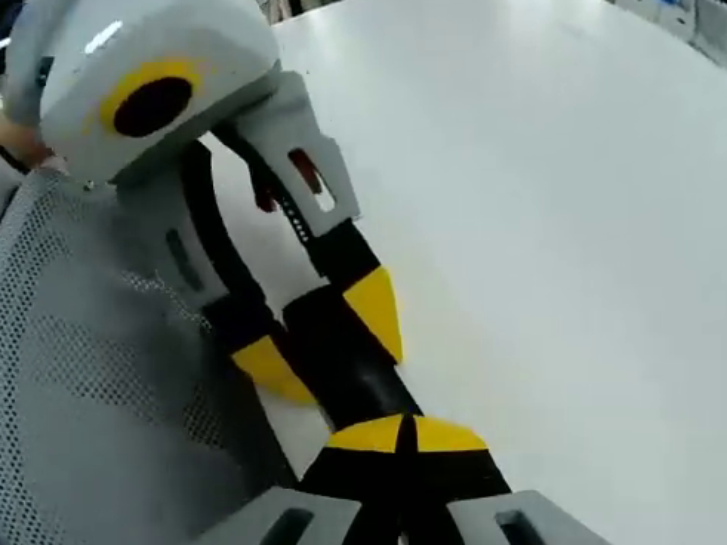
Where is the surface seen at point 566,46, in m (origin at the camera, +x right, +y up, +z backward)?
(0.268, 0.315, -0.278)

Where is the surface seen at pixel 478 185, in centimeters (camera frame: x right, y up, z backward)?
(7.6, 5.8, -19.2)

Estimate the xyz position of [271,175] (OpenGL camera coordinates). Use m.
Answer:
(-0.035, 0.036, -0.110)

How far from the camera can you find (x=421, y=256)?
0.177 meters

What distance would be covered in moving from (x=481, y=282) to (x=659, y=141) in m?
0.251

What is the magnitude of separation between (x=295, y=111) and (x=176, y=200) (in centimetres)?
5.6

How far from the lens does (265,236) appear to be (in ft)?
0.693

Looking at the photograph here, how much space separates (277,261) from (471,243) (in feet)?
0.399

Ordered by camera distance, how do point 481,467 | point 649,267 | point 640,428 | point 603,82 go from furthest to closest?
point 603,82
point 649,267
point 640,428
point 481,467

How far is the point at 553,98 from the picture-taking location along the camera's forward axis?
22.4 centimetres

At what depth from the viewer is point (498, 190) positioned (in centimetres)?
18.7

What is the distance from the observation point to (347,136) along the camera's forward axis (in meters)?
0.244

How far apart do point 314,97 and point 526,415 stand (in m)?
0.333

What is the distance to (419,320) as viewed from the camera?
160 mm

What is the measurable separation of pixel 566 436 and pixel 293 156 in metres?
0.174

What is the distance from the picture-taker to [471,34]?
318mm

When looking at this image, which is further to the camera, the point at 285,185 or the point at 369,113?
the point at 369,113

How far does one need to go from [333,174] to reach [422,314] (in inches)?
3.43

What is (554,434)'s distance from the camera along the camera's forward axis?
0.378 ft

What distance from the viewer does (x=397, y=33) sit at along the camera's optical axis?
35.2 cm

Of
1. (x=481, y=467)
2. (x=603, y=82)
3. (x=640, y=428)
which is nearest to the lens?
(x=481, y=467)

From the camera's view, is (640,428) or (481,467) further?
(640,428)

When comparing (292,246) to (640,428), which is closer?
(640,428)
